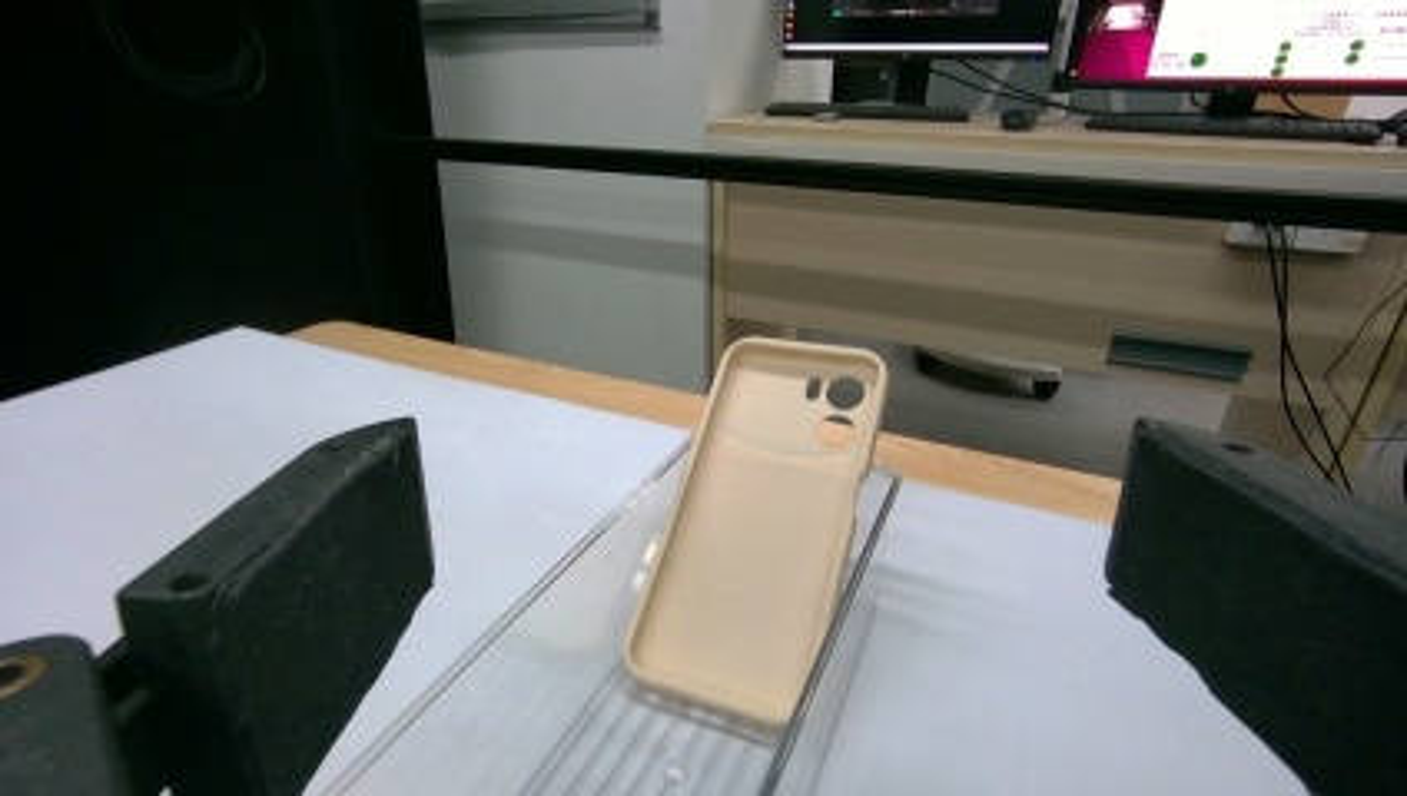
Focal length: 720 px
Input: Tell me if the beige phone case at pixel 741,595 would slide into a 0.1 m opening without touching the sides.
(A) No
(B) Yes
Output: B
